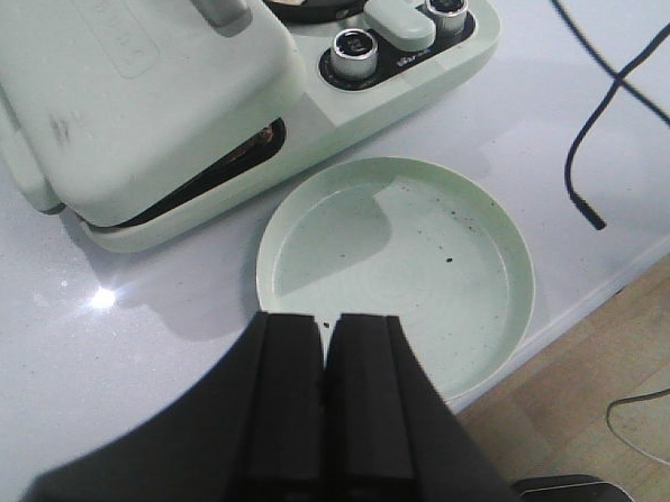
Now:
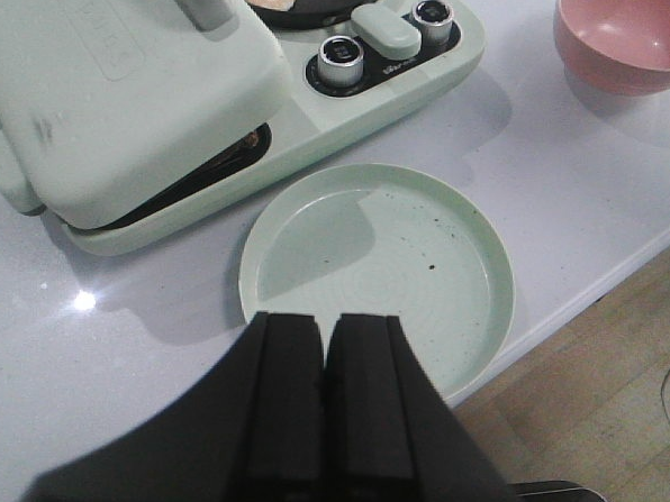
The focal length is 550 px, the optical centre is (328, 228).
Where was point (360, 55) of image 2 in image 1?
[374, 48]
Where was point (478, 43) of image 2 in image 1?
[493, 33]
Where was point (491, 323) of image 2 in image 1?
[511, 316]
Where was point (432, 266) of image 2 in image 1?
[449, 259]
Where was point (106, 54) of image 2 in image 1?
[121, 52]
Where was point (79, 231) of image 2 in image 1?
[97, 229]
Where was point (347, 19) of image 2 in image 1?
[360, 12]
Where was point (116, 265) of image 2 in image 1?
[134, 262]
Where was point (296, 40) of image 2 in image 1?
[309, 34]
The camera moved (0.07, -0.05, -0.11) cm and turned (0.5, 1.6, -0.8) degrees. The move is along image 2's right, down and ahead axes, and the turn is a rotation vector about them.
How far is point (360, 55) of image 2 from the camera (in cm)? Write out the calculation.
Same point in image 1: (374, 48)
Lens distortion: small
With the camera's turn undone = (374, 48) rotated by (-0.5, -1.6, 0.8) degrees = (361, 54)
Disparity in x = 361 - 360 = 1 px, too small to triangulate
Depth by eye ≈ 39.3 cm
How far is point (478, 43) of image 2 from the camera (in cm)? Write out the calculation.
Same point in image 1: (493, 33)
Lens distortion: small
With the camera's turn undone = (493, 33) rotated by (-0.5, -1.6, 0.8) degrees = (479, 42)
Disparity in x = 479 - 478 = 1 px, too small to triangulate
Depth by eye ≈ 43.5 cm
